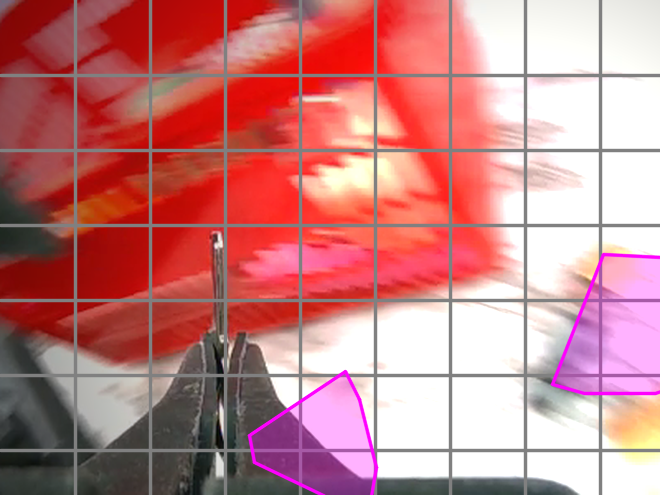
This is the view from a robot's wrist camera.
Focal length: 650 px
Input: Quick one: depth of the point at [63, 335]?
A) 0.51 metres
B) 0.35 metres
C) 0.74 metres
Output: A)
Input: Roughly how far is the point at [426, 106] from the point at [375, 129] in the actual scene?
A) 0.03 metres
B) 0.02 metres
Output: A)
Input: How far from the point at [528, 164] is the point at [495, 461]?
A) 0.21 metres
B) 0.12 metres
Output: A)
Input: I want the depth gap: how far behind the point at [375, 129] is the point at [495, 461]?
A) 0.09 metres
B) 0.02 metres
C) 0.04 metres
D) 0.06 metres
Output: D)
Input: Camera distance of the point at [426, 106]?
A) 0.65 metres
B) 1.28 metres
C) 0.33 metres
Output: C)
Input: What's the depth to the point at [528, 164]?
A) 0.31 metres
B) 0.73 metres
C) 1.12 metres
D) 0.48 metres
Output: D)
